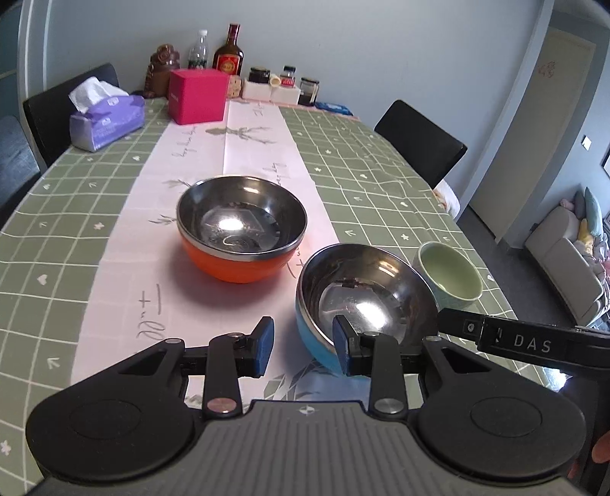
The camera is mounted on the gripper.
Of the pink box and the purple tissue pack, the one farther from the camera is the pink box.
To grasp the orange steel-lined bowl near (240, 226), the gripper must open about 11.9 cm.
From where the picture was taken, the orange steel-lined bowl near (240, 226) is about 29.8 cm away.
